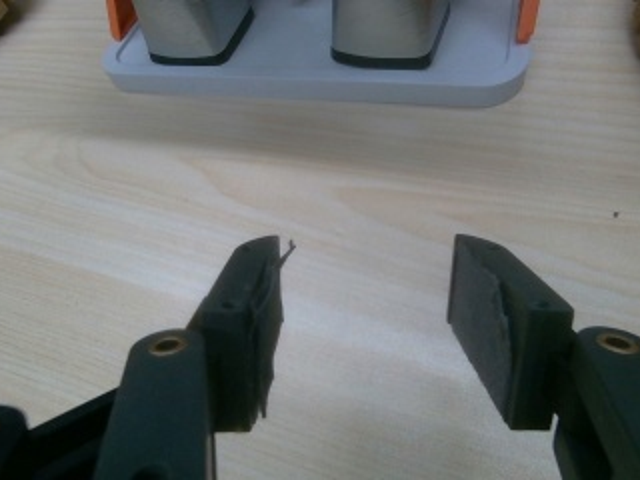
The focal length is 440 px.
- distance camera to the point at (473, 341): 0.089 m
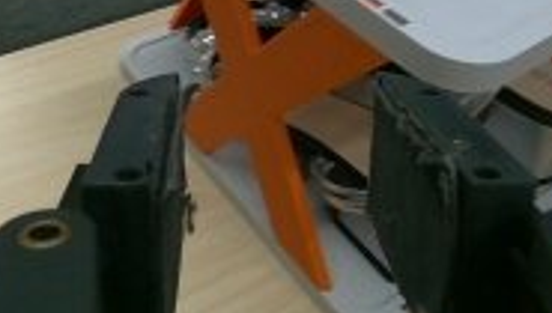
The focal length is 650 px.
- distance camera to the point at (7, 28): 1.444 m
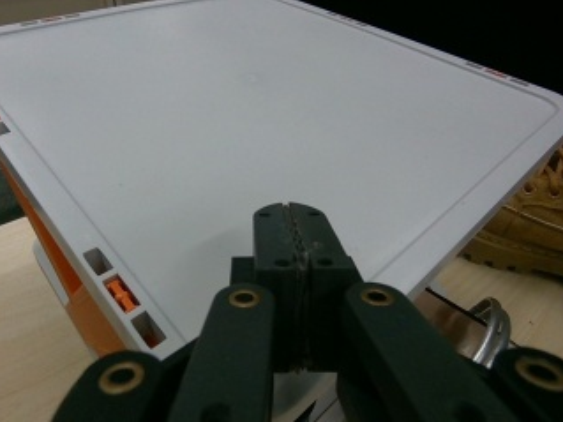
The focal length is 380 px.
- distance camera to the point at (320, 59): 0.221 m
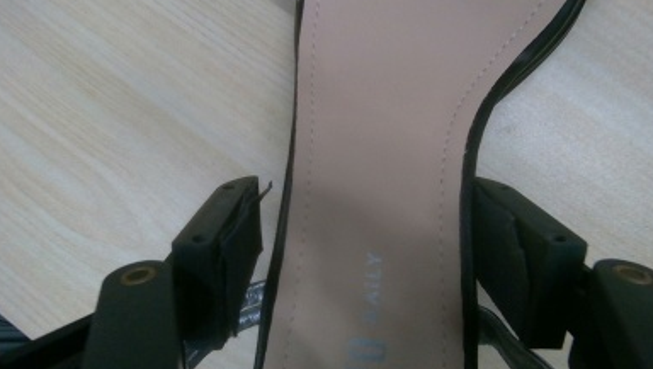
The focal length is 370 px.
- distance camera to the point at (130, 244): 0.141 m
